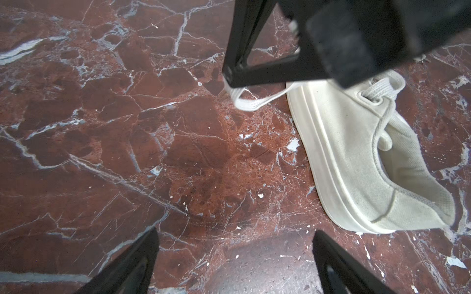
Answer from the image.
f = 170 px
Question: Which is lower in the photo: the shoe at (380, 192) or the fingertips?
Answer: The fingertips.

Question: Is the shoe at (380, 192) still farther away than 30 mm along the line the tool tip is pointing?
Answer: Yes.

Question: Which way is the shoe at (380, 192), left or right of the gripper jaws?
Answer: right

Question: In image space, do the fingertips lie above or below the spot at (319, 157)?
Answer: Below.

